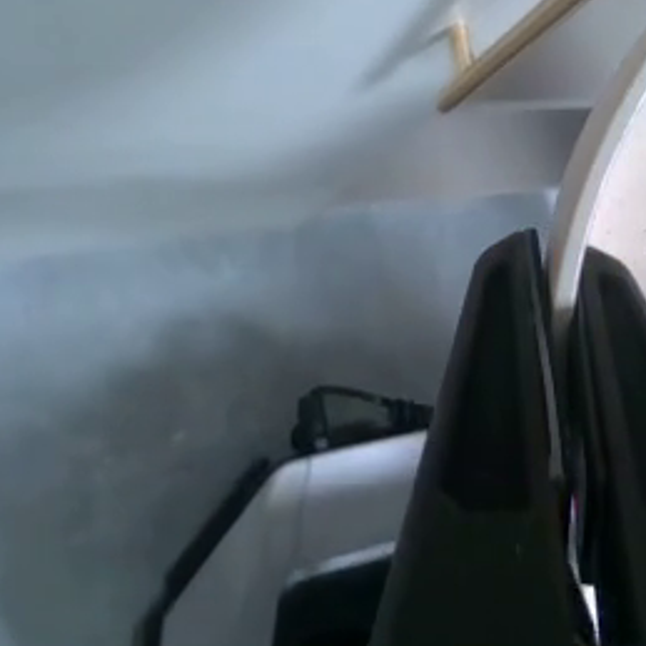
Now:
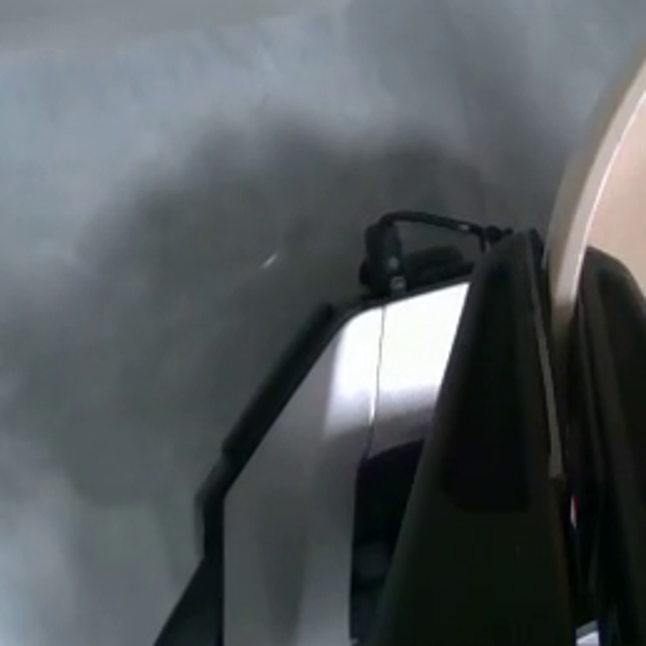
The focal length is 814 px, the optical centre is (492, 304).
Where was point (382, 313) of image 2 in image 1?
[307, 465]
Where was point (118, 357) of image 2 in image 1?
[71, 511]
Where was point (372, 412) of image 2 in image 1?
[301, 543]
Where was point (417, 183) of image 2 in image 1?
[343, 369]
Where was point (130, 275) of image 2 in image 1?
[92, 438]
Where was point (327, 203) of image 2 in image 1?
[266, 383]
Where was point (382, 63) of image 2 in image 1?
[320, 272]
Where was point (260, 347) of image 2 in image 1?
[197, 506]
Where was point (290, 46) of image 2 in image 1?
[246, 256]
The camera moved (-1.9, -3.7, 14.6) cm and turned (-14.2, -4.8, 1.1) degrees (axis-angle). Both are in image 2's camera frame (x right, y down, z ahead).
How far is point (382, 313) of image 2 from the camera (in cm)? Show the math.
Match in image 1: (307, 465)
Lens distortion: small
With the camera's turn undone = (307, 465) rotated by (14.2, 4.8, -1.1) degrees = (382, 263)
Parallax in y = 263 - 313 = -50 px
Pixels from centre = 263 - 304 = -41 px
Depth = (focal length * move down - pixels from centre * move ahead) / parallax = (814 * (-3.7) - (-41) * 14.6) / (-50) = (-3011.8 - (-598.6)) / (-50) = -2413.2 / (-50) = 48.3 cm
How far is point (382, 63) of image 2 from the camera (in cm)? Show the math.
Match in image 1: (320, 272)
Lens distortion: small
With the camera's turn undone = (320, 272) rotated by (14.2, 4.8, -1.1) degrees = (382, 68)
Parallax in y = 68 - 63 = 5 px, too small to triangulate
Depth by eye: about 69.8 cm
